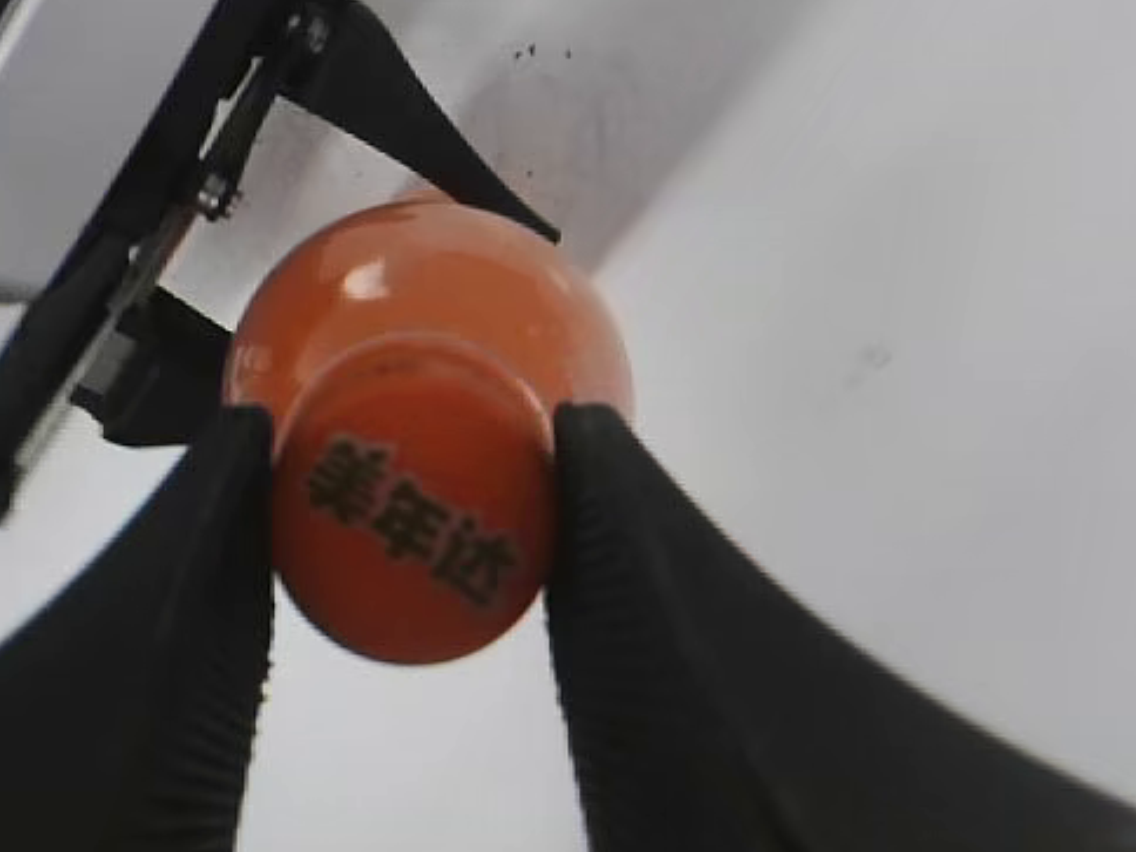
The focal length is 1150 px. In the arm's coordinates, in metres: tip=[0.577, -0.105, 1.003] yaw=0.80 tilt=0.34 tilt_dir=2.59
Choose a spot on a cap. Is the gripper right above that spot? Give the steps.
Cap: pixel (411, 545)
Where the gripper would land: (416, 502)
Error right in the picture ≈ 0.000 m
Error up in the picture ≈ -0.003 m
Picture right, in the arm's axes = (cos(yaw), sin(yaw)) = (cos(0.80), sin(0.80)) = (0.697, 0.717)
Picture up, in the arm's axes = (-sin(yaw), cos(yaw)) = (-0.717, 0.697)
Move = error right × picture right + error up × picture up = 0.000 × (0.697, 0.717) + (-0.003) × (-0.717, 0.697) = (0.002, -0.002) m
Target = tip + move = (0.577, -0.105) + (0.002, -0.002) = (0.579, -0.107) m
Distance to move = √(0.002² + (-0.002)²) = 0.003 m
Lined up (within 0.02 m)? 0.003 < 0.02, so yes
